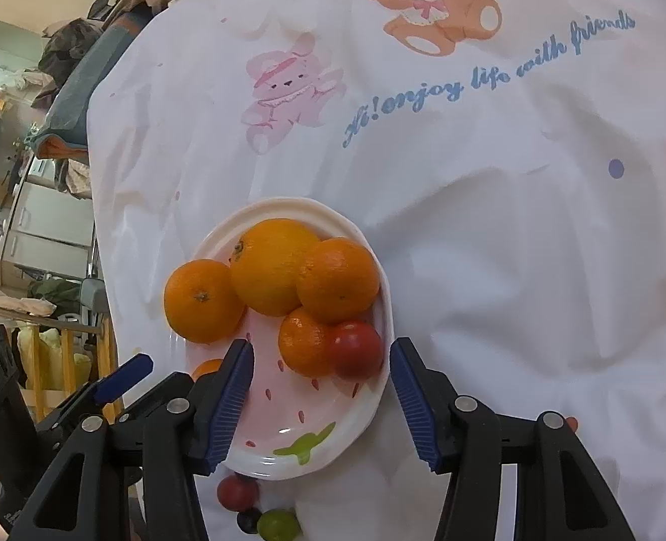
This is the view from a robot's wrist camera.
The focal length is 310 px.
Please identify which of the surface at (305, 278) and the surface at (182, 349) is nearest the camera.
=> The surface at (305, 278).
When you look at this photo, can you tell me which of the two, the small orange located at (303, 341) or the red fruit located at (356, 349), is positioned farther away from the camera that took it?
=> The small orange.
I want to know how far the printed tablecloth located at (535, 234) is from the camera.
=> 13.1 cm.
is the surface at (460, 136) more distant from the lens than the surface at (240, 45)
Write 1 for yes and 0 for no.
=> 0
